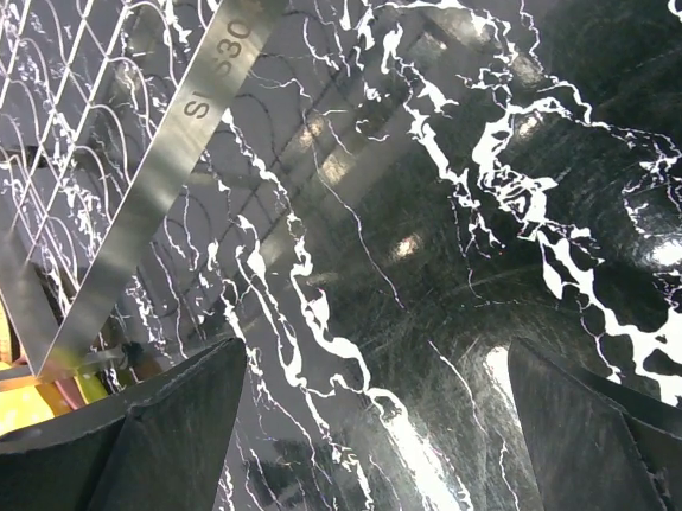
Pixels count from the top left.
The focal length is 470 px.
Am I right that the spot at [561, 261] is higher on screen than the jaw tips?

Yes

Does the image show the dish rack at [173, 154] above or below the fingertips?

Above

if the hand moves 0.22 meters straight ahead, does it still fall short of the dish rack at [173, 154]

No

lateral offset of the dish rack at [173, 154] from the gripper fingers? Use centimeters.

10.7 centimeters to the left

